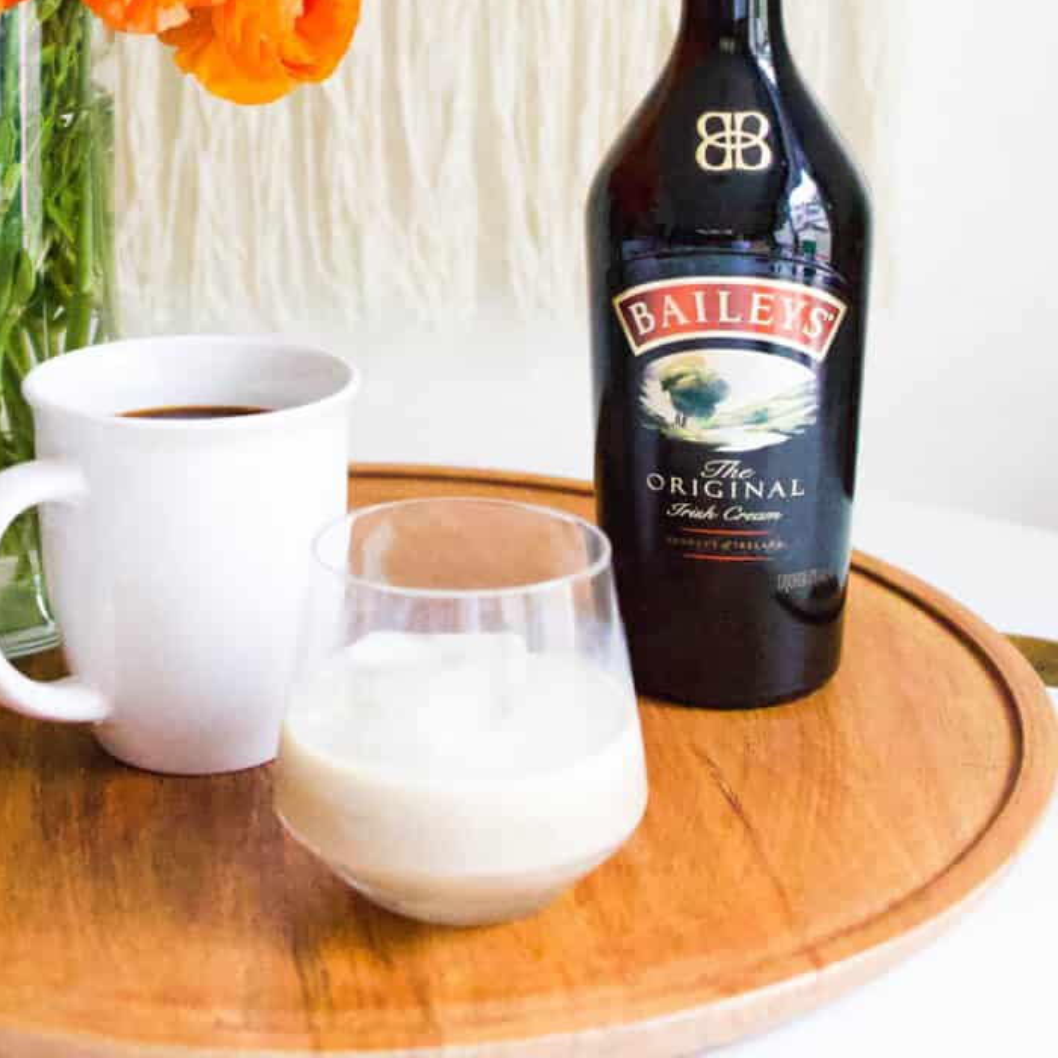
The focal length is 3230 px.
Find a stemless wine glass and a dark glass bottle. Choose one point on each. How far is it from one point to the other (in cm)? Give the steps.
Stemless wine glass: at (463, 709), depth ≈ 85.7 cm
Dark glass bottle: at (727, 303), depth ≈ 97.7 cm
Offset across the image ≈ 13.8 cm
Depth offset = 97.7 - 85.7 = 12.0 cm
Straight-line distance = √(offset across the image² + depth offset²) = √(13.8² + 12.0²) = 18.3 cm
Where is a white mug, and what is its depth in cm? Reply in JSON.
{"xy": [163, 541], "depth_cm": 94.4}
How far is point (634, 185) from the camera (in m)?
0.997
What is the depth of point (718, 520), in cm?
99.4
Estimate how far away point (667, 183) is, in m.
0.990
